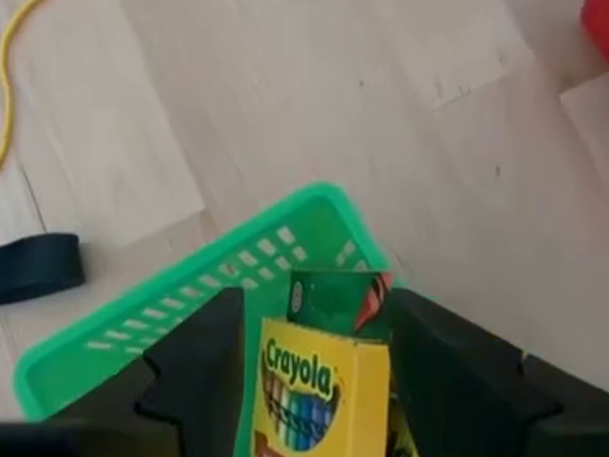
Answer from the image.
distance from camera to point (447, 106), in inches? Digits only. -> 8.3
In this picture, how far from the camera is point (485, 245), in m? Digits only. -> 0.203
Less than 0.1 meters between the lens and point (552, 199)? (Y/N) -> N
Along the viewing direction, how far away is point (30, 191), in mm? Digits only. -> 221
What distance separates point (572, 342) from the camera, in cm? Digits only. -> 19.6
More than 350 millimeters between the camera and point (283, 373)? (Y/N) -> N
